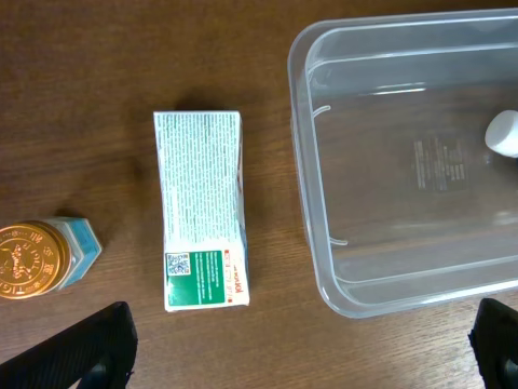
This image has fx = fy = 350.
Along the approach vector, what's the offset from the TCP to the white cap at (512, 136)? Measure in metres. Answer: 0.167 metres
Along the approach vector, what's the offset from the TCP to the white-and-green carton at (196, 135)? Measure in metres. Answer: 0.132 metres
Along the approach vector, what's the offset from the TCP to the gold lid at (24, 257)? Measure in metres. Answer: 0.073 metres
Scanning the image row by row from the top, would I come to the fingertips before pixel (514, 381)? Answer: yes
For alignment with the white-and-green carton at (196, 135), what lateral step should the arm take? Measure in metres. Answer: left 0.066 metres
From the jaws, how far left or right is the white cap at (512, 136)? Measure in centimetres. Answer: right 14.3 centimetres
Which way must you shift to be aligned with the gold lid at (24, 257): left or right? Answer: left
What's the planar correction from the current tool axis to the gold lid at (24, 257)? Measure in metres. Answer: left 0.143 metres; down 0.033 metres
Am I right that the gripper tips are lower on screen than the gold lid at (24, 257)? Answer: yes
